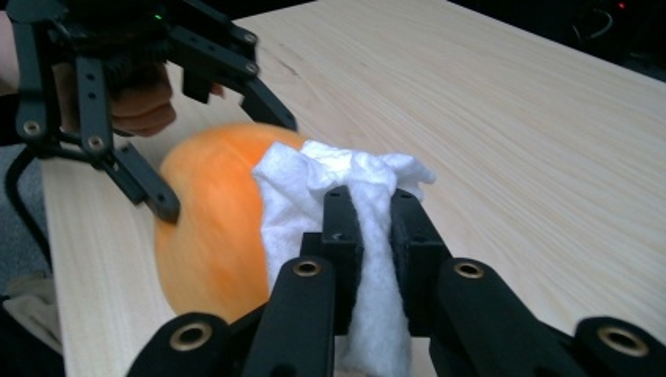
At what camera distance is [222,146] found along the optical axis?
0.454ft

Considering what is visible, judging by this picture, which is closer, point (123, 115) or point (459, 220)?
point (123, 115)

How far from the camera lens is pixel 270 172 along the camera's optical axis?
0.344 feet

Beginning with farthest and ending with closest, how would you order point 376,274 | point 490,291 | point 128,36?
point 128,36 → point 376,274 → point 490,291

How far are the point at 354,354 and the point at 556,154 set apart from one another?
1.003ft

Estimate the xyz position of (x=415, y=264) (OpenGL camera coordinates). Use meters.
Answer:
(0.018, -0.017, -0.074)

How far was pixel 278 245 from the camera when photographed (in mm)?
98

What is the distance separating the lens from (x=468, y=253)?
0.757 ft

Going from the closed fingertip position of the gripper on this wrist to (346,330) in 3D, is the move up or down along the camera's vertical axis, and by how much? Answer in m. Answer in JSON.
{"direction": "down", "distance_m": 0.025}

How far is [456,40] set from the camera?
466 mm

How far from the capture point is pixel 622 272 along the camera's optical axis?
0.720 ft

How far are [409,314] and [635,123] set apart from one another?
38.8 centimetres

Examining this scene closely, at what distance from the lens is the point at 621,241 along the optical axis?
23.7 cm

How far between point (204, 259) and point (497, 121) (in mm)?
313

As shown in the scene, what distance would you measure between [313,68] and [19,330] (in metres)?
0.376

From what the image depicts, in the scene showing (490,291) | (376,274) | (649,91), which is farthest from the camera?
(649,91)

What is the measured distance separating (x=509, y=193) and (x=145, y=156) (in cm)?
31.0

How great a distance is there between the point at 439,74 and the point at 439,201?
0.670 ft

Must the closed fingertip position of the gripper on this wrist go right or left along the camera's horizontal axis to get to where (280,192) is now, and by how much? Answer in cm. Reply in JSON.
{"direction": "left", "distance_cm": 2.5}

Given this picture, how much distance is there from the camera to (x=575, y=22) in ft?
4.674

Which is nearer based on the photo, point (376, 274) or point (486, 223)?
point (376, 274)

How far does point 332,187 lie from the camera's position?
102 mm

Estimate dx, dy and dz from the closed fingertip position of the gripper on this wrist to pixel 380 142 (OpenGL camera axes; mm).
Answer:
(36, 49, -202)

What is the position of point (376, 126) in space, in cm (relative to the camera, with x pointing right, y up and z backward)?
(4.2, 6.0, -33.1)

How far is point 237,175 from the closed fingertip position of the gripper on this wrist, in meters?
0.046

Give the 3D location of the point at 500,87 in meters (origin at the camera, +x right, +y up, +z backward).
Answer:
(0.188, 0.113, -0.381)

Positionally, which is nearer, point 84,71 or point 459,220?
point 84,71
